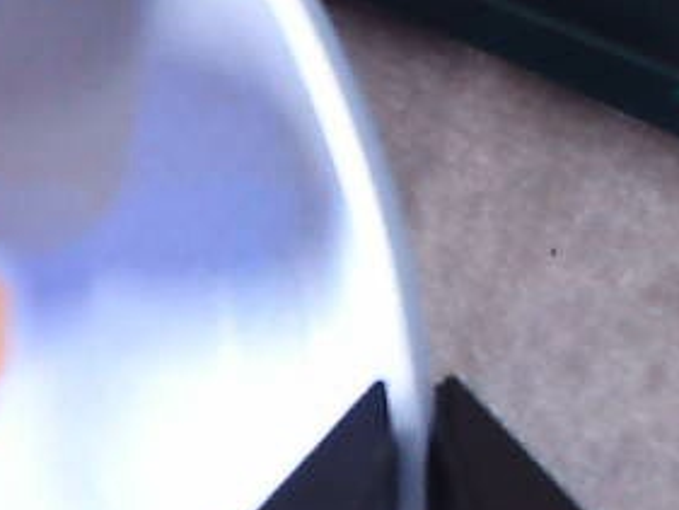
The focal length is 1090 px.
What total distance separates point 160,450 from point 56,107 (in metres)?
0.050

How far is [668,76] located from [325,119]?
4.13 inches

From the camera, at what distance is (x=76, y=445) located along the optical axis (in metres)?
0.165

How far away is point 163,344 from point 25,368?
0.028 m

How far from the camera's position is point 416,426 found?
0.358ft

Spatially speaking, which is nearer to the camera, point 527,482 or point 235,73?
point 527,482

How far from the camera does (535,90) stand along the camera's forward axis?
8.25 inches

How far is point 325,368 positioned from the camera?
0.139 metres

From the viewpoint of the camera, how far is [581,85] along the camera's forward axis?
20.1cm

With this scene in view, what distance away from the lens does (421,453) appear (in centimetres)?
10.9

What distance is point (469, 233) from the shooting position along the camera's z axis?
219mm

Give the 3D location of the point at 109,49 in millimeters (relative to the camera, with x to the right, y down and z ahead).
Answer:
(-31, -28, 147)

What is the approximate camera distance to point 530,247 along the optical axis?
212 mm

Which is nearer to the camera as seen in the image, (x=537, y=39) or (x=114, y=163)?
(x=114, y=163)

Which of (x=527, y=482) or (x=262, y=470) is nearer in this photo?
(x=527, y=482)

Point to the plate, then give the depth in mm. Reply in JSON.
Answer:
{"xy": [126, 56], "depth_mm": 145}

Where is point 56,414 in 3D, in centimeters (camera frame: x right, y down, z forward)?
(-4.1, 2.3, 16.7)
